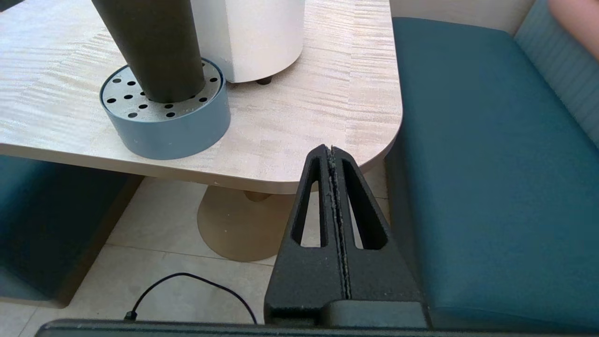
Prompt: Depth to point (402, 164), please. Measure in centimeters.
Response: about 79.7 centimeters

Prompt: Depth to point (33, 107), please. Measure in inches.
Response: about 14.0 inches

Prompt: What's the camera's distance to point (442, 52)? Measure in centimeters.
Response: about 105.4 centimeters

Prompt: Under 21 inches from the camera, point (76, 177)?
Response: nope

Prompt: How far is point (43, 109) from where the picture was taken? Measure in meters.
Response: about 0.353 meters

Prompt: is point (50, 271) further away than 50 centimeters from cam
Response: yep

